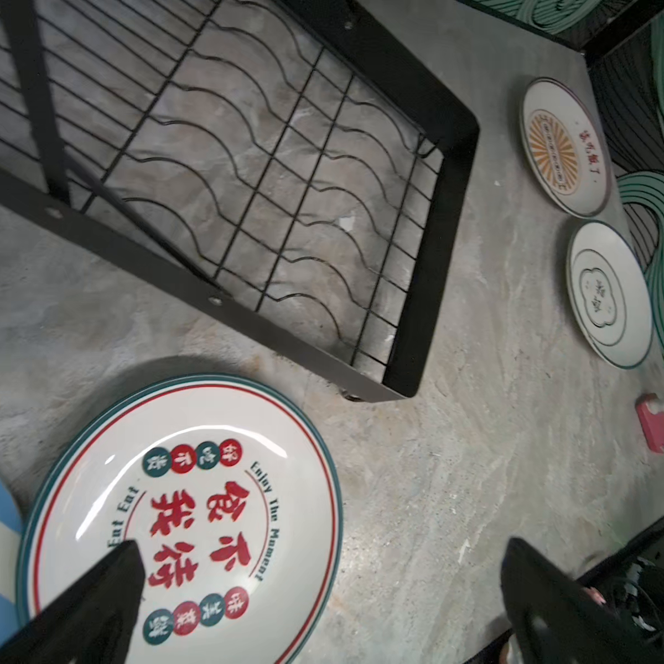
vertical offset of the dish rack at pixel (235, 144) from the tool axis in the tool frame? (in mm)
85 millimeters up
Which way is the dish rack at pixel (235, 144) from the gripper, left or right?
left
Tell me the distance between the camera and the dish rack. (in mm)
approx. 307 millimeters
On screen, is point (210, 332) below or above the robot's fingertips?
above
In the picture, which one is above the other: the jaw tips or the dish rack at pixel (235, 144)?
the dish rack at pixel (235, 144)
